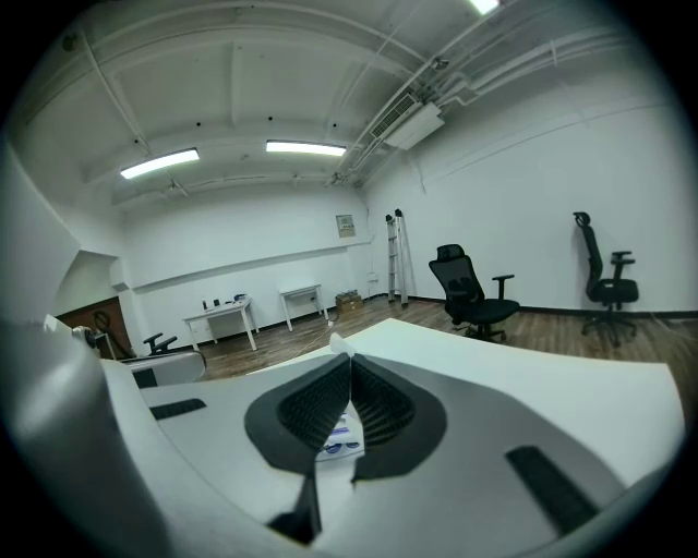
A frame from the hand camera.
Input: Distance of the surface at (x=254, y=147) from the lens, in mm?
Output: Its depth is about 2085 mm.
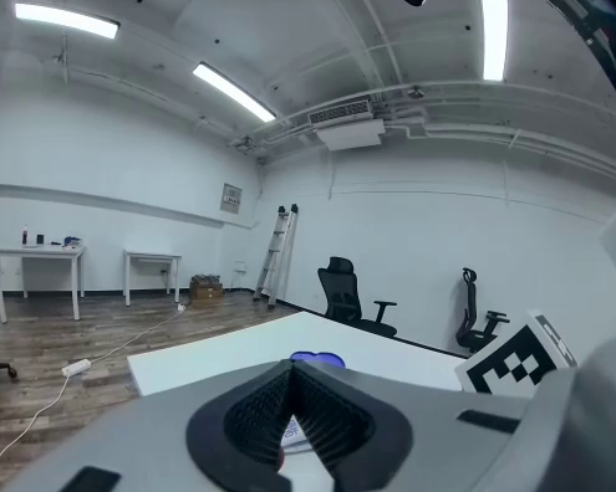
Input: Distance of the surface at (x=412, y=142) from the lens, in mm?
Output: Its depth is about 2513 mm.
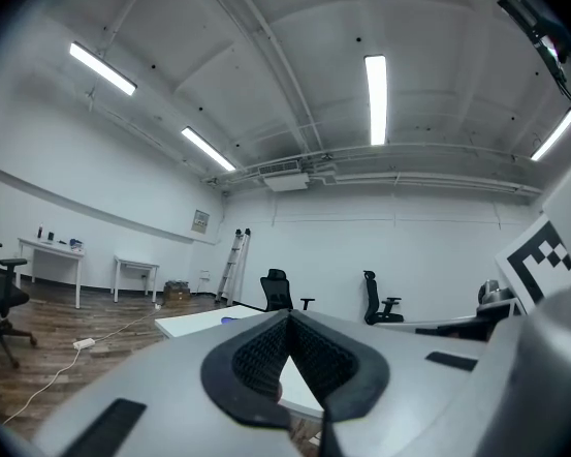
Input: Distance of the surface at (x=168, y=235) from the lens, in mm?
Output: Its depth is about 3016 mm.
